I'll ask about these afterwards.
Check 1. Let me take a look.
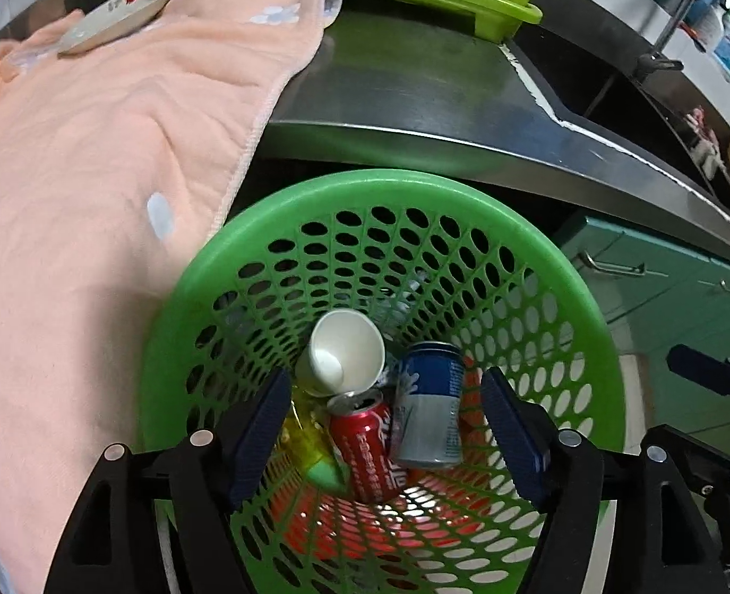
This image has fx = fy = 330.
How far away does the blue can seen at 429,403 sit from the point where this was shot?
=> ~259 mm
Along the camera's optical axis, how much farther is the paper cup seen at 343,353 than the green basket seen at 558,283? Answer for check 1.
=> ~101 mm
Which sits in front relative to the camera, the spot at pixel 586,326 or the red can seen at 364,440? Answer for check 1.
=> the spot at pixel 586,326
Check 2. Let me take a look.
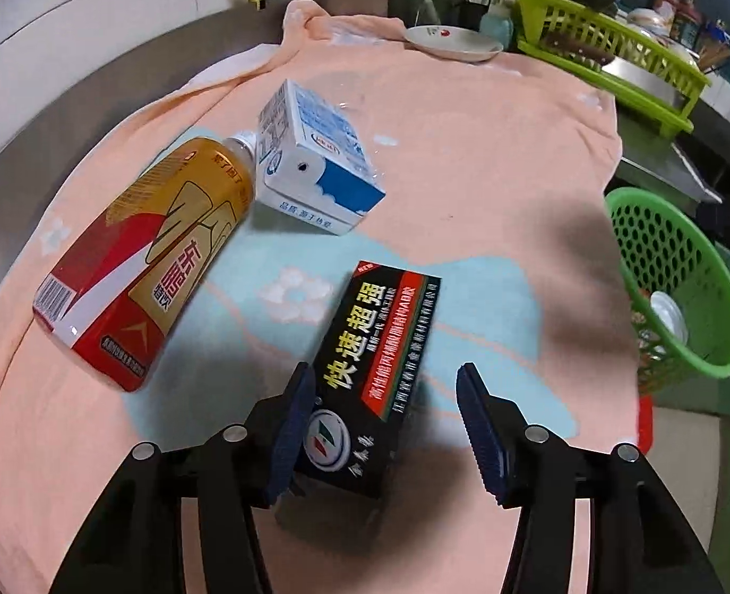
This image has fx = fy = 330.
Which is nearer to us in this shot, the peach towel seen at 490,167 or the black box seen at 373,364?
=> the black box
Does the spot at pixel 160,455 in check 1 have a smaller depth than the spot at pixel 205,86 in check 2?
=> yes
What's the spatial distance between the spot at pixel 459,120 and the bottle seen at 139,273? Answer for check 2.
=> ~312 mm
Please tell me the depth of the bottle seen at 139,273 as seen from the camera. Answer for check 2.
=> ~122 mm
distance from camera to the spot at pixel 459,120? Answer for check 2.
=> ~292 mm
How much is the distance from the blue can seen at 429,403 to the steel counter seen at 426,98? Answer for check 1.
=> ~234 mm
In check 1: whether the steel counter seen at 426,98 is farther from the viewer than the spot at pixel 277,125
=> yes
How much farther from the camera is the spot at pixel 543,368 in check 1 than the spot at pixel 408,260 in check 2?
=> 34 mm
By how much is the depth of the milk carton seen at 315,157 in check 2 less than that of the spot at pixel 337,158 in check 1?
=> 36 mm
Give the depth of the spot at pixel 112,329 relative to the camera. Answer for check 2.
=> ~110 mm
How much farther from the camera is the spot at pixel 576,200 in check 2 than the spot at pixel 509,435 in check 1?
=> 144 mm
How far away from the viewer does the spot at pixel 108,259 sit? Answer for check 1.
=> ~113 mm
